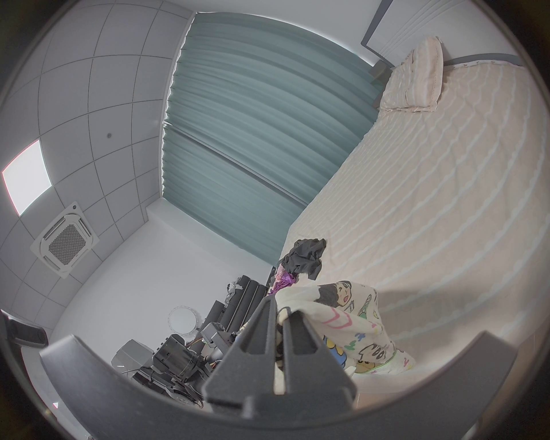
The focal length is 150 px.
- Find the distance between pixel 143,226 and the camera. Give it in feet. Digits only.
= 8.3
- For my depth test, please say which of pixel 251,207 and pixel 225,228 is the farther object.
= pixel 225,228
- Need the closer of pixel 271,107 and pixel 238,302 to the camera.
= pixel 271,107
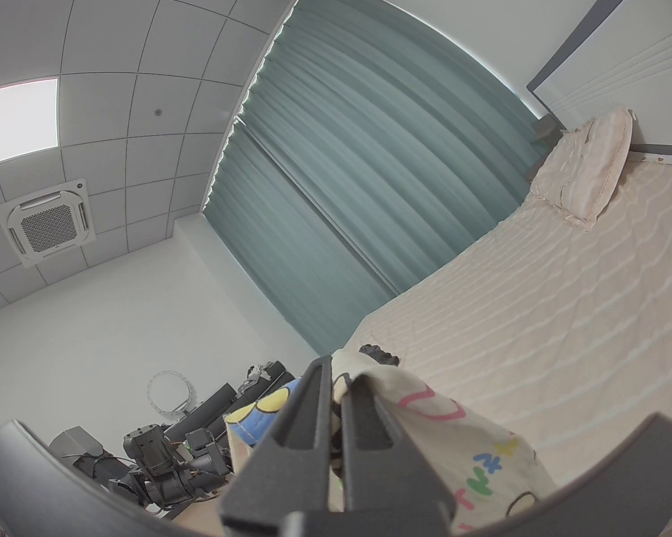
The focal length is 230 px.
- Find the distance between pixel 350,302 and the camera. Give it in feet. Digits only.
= 8.0
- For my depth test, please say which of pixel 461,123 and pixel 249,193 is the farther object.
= pixel 249,193
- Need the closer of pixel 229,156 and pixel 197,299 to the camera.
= pixel 229,156
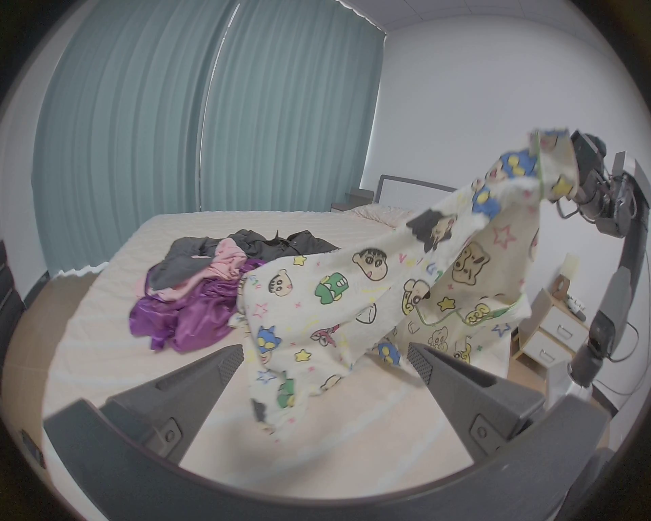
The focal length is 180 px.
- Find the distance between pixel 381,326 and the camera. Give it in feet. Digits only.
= 0.6
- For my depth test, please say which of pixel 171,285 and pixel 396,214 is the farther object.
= pixel 396,214
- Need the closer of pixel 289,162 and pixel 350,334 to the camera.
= pixel 350,334
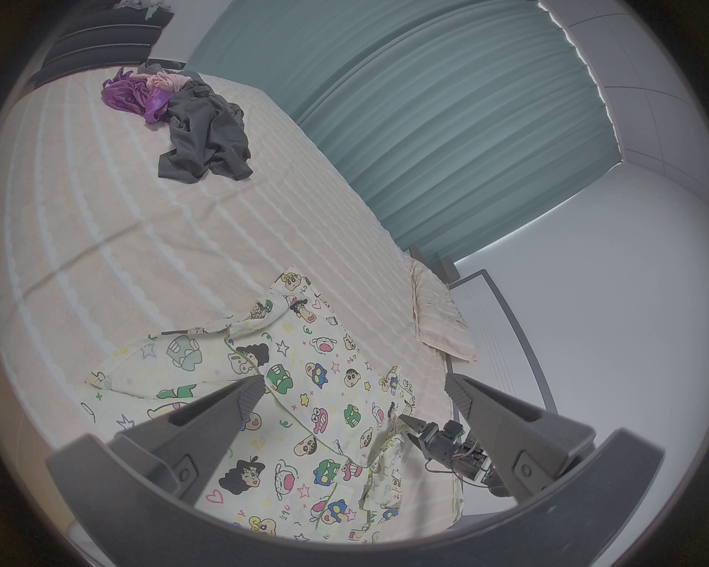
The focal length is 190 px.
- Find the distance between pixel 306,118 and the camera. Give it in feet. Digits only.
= 3.7
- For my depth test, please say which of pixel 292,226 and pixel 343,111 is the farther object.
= pixel 343,111
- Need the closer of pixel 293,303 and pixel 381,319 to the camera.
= pixel 293,303
